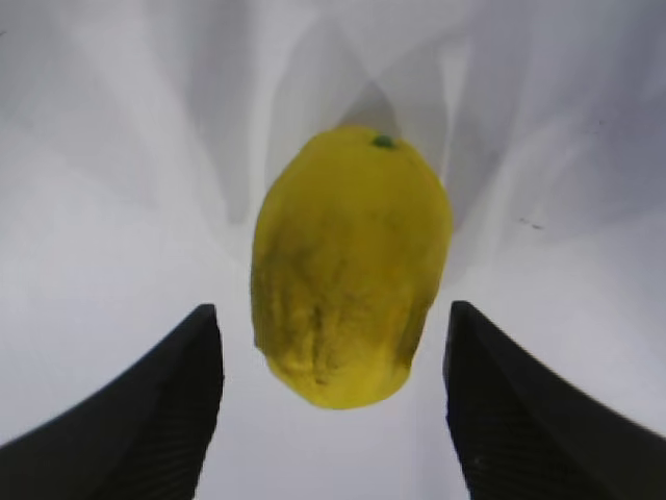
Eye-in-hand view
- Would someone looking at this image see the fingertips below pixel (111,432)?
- No.
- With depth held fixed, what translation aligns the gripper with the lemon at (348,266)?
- Right: 0.3 cm, up: 2.6 cm.
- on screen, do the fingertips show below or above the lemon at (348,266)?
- Below.
